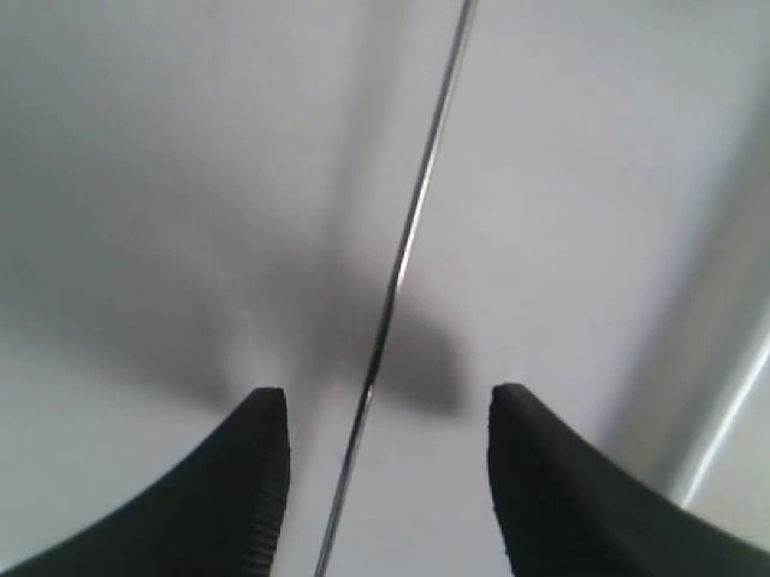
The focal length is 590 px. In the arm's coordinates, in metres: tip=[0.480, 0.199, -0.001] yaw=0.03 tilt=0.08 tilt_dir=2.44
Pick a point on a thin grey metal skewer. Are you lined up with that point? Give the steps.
Thin grey metal skewer: pixel (354, 445)
Spot straight below the gripper: (391, 410)
Error right in the image ≈ -0.008 m
Error up in the image ≈ -0.009 m
Image right, in the arm's axes = (cos(yaw), sin(yaw)) = (cos(0.03), sin(0.03)) = (1.000, 0.030)
Image up, in the arm's axes = (-sin(yaw), cos(yaw)) = (-0.030, 1.000)
Move = error right * image right + error up * image up = -0.008 * (1.000, 0.030) + (-0.009) * (-0.030, 1.000) = (-0.008, -0.009) m
New position = tip + move = (0.480, 0.199) + (-0.008, -0.009) = (0.472, 0.190) m
Length of the move = sqrt((-0.008)^2 + (-0.009)^2) = 0.012 m
Lined up (within 0.02 m)? 0.012 < 0.02, so yes
